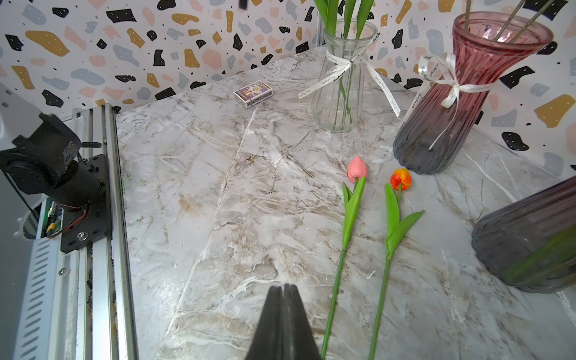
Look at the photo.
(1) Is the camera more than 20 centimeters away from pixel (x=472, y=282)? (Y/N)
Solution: Y
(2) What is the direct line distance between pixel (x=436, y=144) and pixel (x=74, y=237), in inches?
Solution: approx. 23.7 inches
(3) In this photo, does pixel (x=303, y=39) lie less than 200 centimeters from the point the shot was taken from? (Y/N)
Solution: Y
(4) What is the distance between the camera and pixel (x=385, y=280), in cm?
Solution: approx. 29.4 centimeters
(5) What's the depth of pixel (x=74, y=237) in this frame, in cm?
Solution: approx. 33.1 centimeters
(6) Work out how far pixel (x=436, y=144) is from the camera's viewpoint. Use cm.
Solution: approx. 34.2 centimeters
